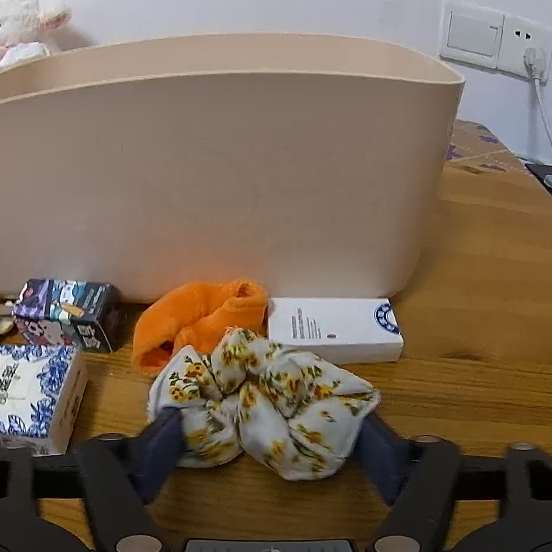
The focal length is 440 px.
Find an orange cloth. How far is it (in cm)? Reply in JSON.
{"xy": [193, 315], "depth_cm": 18.2}
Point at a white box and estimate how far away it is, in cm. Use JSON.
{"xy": [350, 331], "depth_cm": 18.9}
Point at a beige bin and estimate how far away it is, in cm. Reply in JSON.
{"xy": [285, 162], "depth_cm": 15.5}
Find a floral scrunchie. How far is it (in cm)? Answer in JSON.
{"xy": [295, 410], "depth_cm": 13.8}
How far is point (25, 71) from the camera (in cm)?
26.7
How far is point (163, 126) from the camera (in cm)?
14.2
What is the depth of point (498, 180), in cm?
37.1
